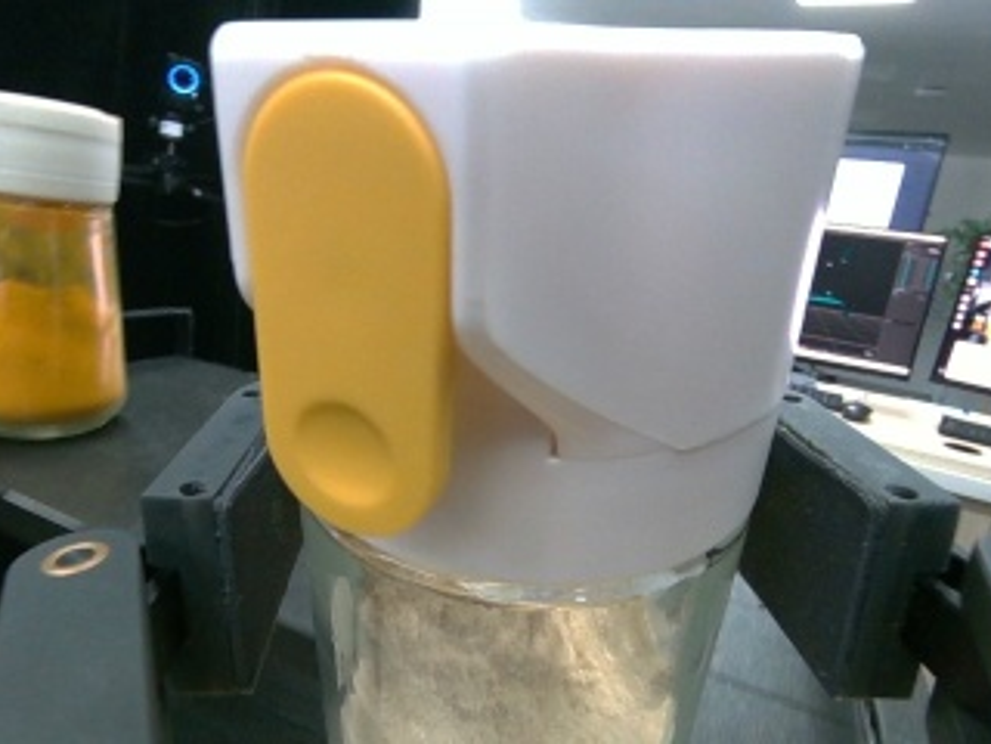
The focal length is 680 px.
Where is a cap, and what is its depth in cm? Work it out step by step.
Position in the image: (35, 144)
Edges: (30, 197), (44, 101)
Size in the image = sqrt((44 - 30)^2 + (197 - 101)^2) = 97 px
Physical size: about 3.5 cm
Distance = focal length * physical size / size in the image = 680 * 3.5 / 97 = 24.5 cm
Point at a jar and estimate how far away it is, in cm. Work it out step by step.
Position in the image: (41, 333)
Edges: (40, 100), (40, 438)
Size in the image = 438 - 100 = 338 px
Physical size: about 12.6 cm
Distance = focal length * physical size / size in the image = 680 * 12.6 / 338 = 25.3 cm
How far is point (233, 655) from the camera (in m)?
0.07
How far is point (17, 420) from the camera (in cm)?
25.4
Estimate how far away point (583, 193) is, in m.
0.05
